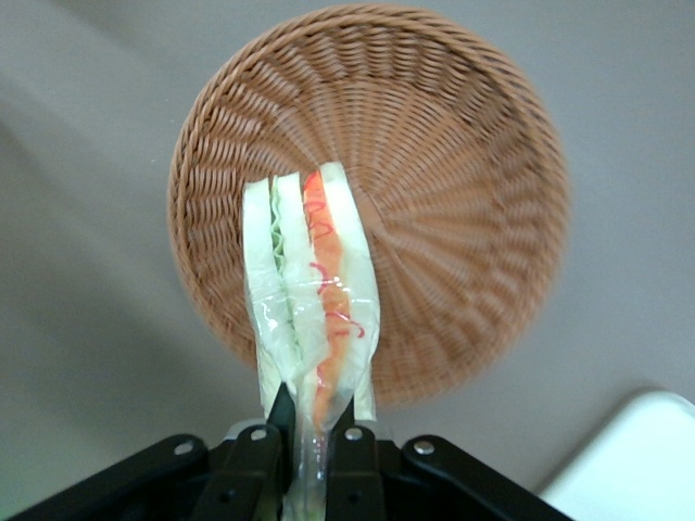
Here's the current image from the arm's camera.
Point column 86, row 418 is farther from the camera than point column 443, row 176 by 3.4 in.
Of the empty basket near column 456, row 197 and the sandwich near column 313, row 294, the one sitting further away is the empty basket.
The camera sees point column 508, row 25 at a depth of 12.8 in.
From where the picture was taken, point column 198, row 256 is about 13.1 in away.
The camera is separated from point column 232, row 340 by 13.2 in.
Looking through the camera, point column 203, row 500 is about 3.3 in away.
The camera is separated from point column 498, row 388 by 14.9 in.
